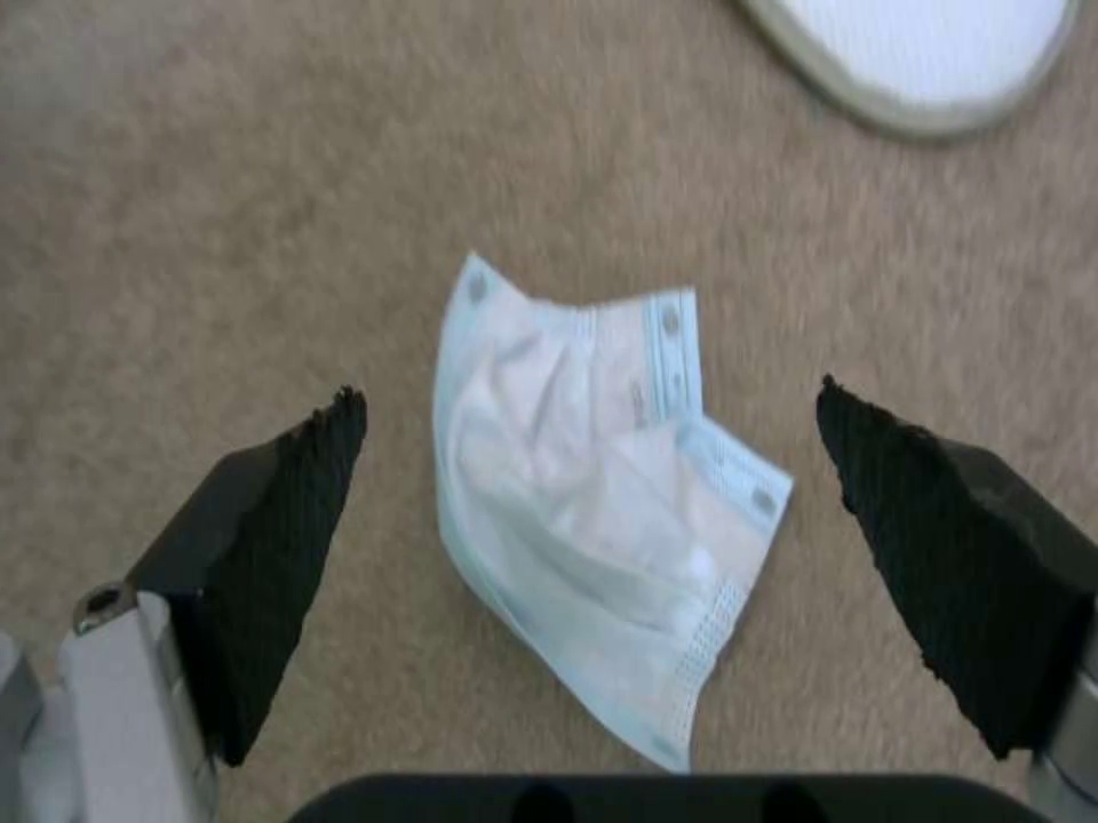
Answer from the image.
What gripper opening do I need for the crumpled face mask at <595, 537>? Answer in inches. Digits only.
4.4
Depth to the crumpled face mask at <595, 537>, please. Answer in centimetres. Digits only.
17.9
